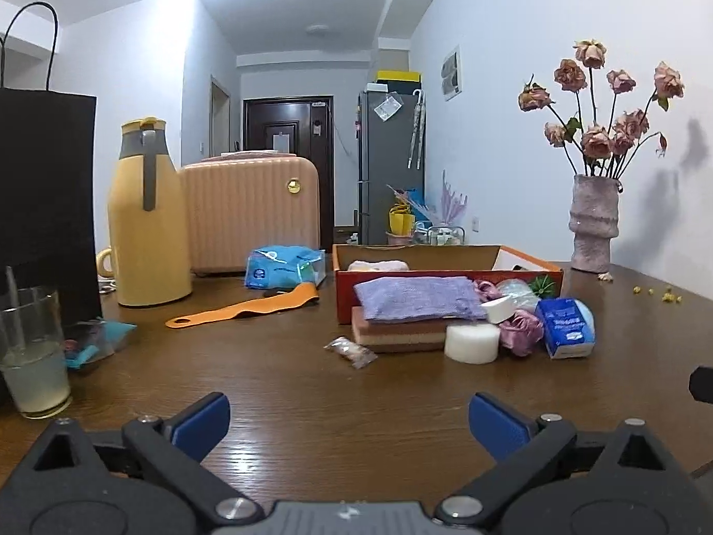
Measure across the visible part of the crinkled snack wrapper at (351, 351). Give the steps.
Real size ≈ 4.6 cm
Edges: (333, 340), (369, 363)
Apparent size = √((369 - 333)² + (363 - 340)²) = 43 px
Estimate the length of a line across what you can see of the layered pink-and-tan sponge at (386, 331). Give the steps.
Real size ≈ 10.2 cm
Edges: (352, 327), (445, 340)
Apparent size = √((445 - 352)² + (340 - 327)²) = 94 px
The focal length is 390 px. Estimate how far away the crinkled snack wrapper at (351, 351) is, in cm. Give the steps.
Distance = focal length · real size / apparent size = 390 · 4.6 / 43 = 41.7 cm
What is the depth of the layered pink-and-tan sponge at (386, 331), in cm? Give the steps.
Distance = focal length · real size / apparent size = 390 · 10.2 / 94 = 42.3 cm
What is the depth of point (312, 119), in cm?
459.7
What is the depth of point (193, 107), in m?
2.725
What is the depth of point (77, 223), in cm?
38.6
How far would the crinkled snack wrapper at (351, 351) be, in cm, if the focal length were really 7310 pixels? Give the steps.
Distance = focal length · real size / apparent size = 7310 · 4.6 / 43 = 782.0 cm
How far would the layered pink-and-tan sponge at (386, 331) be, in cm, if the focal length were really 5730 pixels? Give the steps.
Distance = focal length · real size / apparent size = 5730 · 10.2 / 94 = 621.8 cm
